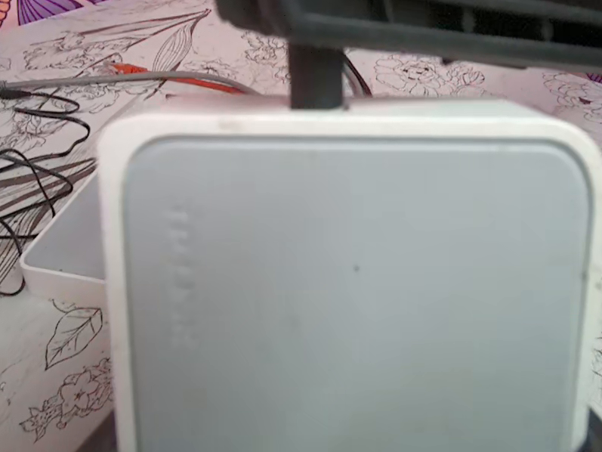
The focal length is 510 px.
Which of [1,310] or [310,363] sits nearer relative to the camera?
[310,363]

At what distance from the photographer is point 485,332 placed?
72 mm

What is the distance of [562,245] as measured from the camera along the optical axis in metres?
0.067

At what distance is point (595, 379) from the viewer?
31.3 cm

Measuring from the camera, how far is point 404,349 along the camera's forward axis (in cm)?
7.3

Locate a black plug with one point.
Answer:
(316, 75)

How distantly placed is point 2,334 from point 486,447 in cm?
31.6

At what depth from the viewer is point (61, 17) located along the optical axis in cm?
64.3

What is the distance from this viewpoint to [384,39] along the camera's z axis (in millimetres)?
66

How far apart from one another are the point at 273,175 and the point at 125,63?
0.562m

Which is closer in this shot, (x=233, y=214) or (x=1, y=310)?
(x=233, y=214)

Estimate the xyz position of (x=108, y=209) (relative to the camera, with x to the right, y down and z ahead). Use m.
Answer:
(-0.025, -0.003, 0.070)

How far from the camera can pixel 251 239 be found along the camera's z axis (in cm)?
6.9

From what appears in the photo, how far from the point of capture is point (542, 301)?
7.0cm

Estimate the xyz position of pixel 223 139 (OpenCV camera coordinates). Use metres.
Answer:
(-0.010, -0.011, 0.066)

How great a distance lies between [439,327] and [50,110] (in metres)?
0.502

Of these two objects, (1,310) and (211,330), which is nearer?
(211,330)

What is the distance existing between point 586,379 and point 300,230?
47 millimetres
